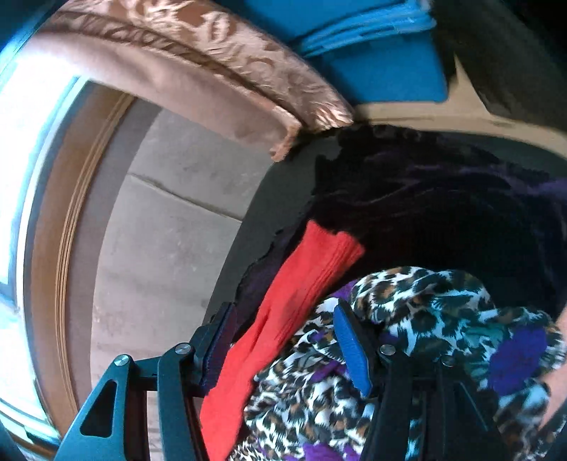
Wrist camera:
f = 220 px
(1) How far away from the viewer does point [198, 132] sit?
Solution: 36cm
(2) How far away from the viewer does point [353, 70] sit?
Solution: 25cm
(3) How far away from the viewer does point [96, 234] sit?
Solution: 29cm
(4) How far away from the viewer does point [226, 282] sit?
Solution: 42cm
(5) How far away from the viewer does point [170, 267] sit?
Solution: 39cm
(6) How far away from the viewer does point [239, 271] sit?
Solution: 39cm
